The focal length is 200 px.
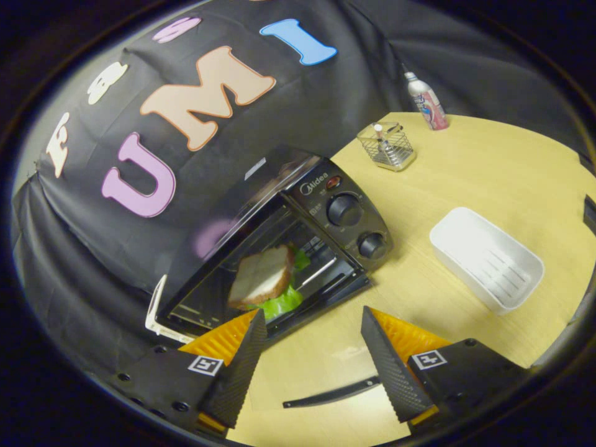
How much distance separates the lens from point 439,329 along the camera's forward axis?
155mm

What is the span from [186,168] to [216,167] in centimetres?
11.0

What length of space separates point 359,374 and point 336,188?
25.0 centimetres

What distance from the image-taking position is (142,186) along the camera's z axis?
0.573 metres

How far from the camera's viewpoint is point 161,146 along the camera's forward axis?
518mm

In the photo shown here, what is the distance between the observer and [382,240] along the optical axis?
212 millimetres

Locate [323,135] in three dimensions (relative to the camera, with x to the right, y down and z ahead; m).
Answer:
(0.085, -0.356, 0.653)

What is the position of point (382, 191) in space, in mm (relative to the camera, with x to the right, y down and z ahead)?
(171, -76, 385)

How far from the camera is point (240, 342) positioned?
0.090m

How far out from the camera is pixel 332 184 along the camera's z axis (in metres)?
0.175

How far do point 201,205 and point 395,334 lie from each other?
0.749 metres

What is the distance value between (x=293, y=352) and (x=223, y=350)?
241 millimetres

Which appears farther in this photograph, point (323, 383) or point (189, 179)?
point (189, 179)

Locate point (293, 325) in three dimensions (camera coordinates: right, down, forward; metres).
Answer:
(-0.009, 0.169, 0.263)

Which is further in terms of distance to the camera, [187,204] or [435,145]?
[187,204]

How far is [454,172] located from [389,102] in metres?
0.552

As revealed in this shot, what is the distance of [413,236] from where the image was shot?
10.70 inches

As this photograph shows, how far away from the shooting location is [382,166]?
0.425 m

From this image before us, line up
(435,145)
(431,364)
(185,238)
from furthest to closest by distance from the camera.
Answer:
(185,238)
(435,145)
(431,364)

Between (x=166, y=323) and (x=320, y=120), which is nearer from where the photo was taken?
(x=166, y=323)

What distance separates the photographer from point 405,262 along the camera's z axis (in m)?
0.251

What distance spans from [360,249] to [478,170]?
0.955 feet

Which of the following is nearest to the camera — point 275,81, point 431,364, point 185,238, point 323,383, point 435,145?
point 431,364
